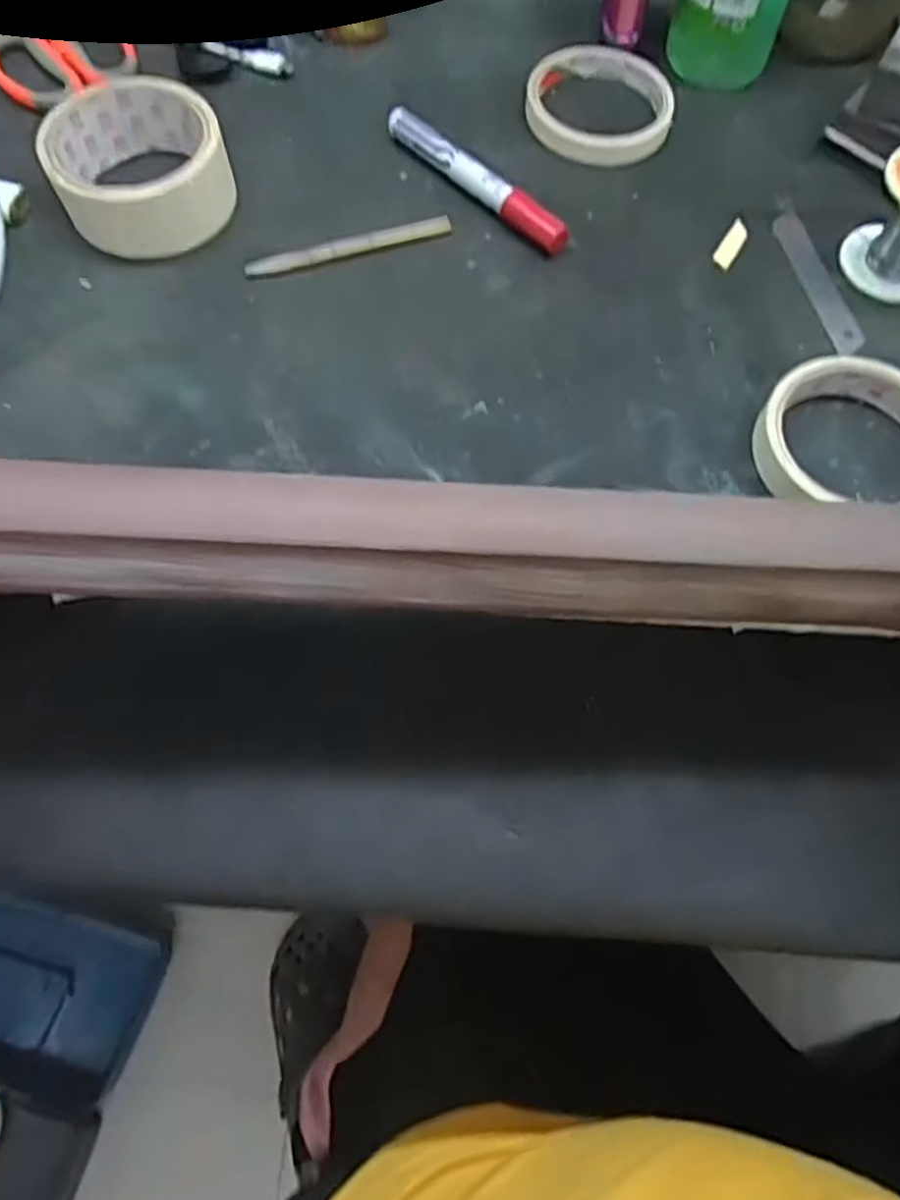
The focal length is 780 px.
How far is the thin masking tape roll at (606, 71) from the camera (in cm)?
47.0
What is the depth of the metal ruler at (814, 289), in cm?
42.7
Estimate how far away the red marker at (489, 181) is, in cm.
43.9
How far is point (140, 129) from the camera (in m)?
0.400
